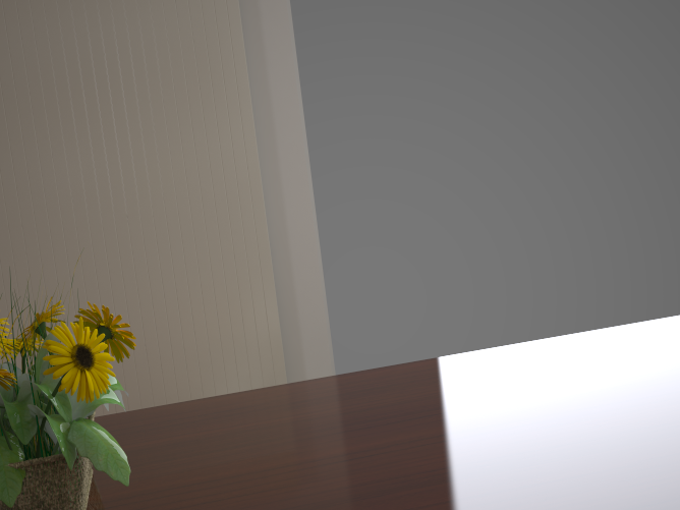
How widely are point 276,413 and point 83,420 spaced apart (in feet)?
1.15

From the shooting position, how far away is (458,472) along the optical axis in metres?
0.98

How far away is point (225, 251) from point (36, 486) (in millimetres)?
2853

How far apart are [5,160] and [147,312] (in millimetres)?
825

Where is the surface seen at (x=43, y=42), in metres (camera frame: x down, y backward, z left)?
(-0.84, -3.56, 1.18)

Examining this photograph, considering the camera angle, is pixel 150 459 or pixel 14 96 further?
pixel 14 96

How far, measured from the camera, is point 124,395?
380 cm

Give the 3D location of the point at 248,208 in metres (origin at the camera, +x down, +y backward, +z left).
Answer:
(-0.20, -3.78, 0.38)

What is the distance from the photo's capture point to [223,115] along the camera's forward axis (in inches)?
146

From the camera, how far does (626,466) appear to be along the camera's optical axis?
94cm

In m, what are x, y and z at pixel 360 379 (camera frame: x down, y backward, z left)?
(0.19, -1.37, -0.03)

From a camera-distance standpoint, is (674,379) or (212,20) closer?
(674,379)

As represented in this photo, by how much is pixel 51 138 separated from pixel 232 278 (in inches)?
36.2

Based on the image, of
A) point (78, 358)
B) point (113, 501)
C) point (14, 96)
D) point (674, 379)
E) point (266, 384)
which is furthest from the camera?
point (266, 384)

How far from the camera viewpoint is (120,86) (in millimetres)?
3632

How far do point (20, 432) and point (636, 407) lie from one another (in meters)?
0.71

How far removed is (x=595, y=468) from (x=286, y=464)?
13.9 inches

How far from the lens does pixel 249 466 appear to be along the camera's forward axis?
1081 mm

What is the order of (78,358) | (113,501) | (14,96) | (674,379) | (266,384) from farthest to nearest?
(266,384) > (14,96) > (674,379) > (113,501) > (78,358)

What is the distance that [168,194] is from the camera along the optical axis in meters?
3.72

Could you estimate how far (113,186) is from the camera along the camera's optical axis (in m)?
3.68

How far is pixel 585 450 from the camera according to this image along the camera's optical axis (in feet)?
3.28

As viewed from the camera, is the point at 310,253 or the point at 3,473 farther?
the point at 310,253
